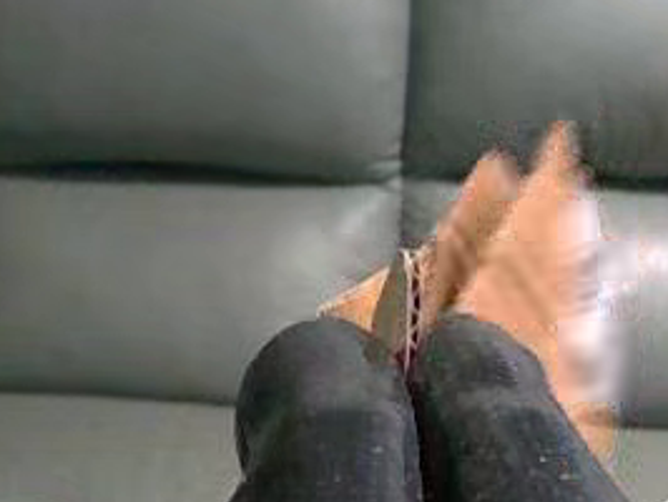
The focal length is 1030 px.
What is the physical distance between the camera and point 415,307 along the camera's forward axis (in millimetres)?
122

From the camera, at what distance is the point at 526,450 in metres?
0.07

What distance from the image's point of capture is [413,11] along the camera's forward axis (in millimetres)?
1039

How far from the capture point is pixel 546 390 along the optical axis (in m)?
0.08

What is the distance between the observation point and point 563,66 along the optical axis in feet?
3.31

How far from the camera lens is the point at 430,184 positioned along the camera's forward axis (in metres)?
1.06

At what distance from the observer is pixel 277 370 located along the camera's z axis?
3.46 inches

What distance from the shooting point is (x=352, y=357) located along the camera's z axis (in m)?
0.09
